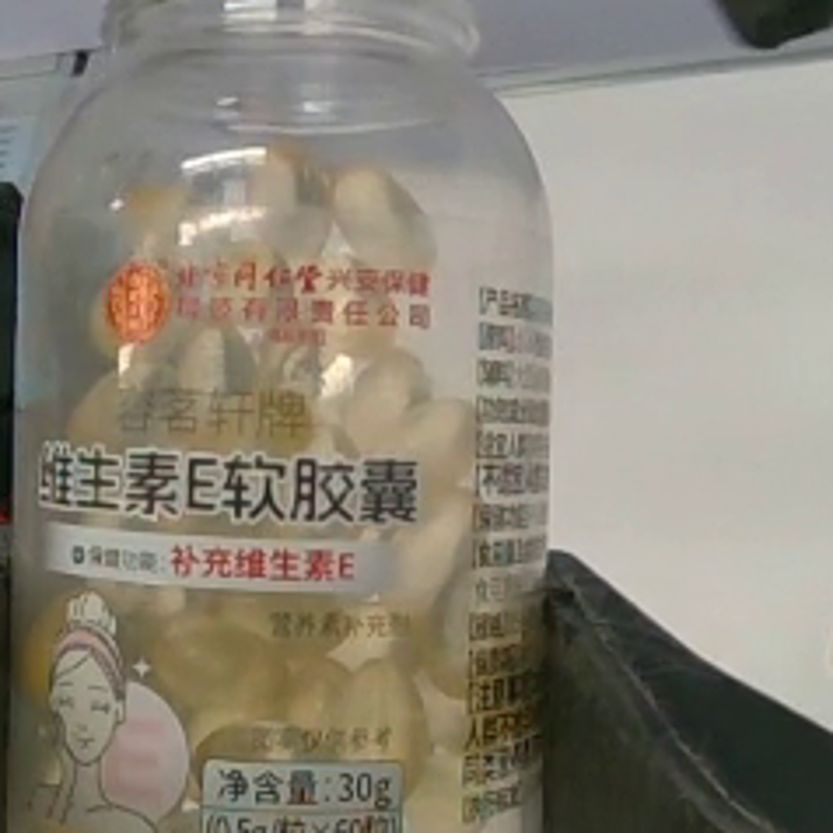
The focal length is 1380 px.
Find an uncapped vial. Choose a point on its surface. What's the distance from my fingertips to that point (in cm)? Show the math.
Where the fingertips would meet: pixel (277, 573), depth ~ 14.9 cm
Uncapped vial: pixel (271, 201), depth ~ 11.0 cm
Forward = object depth - fingertip depth = 11.0 - 14.9 = -3.9 cm
Right of the fingertips ~ 0.0 cm
Down from the fingertips ~ -3.5 cm
Total distance = sqrt(forward**2 + right**2 + down**2) = sqrt((-3.9)**2 + 0.0**2 + (-3.5)**2) = 5.2 cm
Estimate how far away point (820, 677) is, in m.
0.483
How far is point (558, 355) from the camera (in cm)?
60.1
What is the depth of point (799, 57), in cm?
69.6
